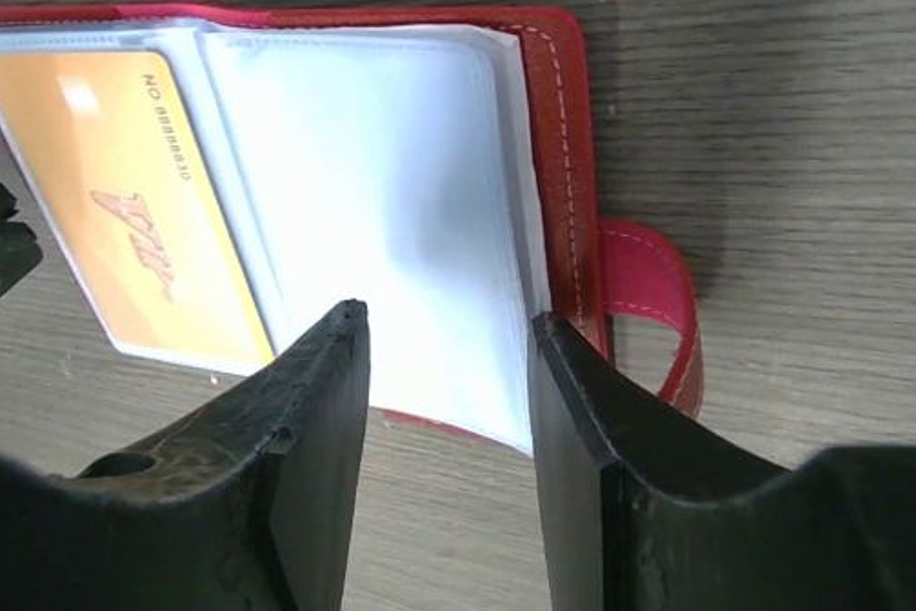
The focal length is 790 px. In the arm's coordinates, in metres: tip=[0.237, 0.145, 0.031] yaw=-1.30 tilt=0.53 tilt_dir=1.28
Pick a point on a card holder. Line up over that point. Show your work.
Card holder: pixel (560, 157)
Spot straight below the gripper: (463, 298)
Offset right in the picture ≈ 0.017 m
Offset up in the picture ≈ 0.035 m
Picture right, in the arm's axes = (cos(yaw), sin(yaw)) = (cos(-1.30), sin(-1.30)) = (0.267, -0.964)
Picture up, in the arm's axes = (-sin(yaw), cos(yaw)) = (0.964, 0.267)
Move = offset right × picture right + offset up × picture up = 0.017 × (0.267, -0.964) + 0.035 × (0.964, 0.267) = (0.038, -0.007) m
New position = tip + move = (0.237, 0.145) + (0.038, -0.007) = (0.275, 0.138) m
Length of the move = √(0.038² + (-0.007)²) = 0.039 m
Lined up to begin with (within 0.02 m)? 0.039 ≥ 0.02, so no
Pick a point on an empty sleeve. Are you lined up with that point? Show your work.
Empty sleeve: pixel (378, 193)
Spot straight below the gripper: (463, 298)
Offset right in the picture ≈ -0.017 m
Offset up in the picture ≈ 0.019 m
Picture right, in the arm's axes = (cos(yaw), sin(yaw)) = (cos(-1.30), sin(-1.30)) = (0.267, -0.964)
Picture up, in the arm's axes = (-sin(yaw), cos(yaw)) = (0.964, 0.267)
Move = offset right × picture right + offset up × picture up = -0.017 × (0.267, -0.964) + 0.019 × (0.964, 0.267) = (0.014, 0.021) m
New position = tip + move = (0.237, 0.145) + (0.014, 0.021) = (0.251, 0.166) m
Length of the move = √(0.014² + 0.021²) = 0.025 m
Lined up (within 0.02 m)? 0.025 ≥ 0.02, so no
